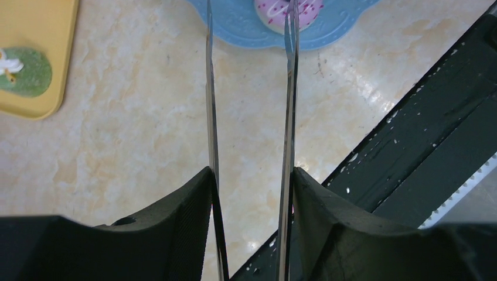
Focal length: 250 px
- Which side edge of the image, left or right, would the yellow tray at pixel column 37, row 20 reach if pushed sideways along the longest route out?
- right
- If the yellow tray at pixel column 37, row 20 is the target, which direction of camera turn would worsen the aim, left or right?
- right
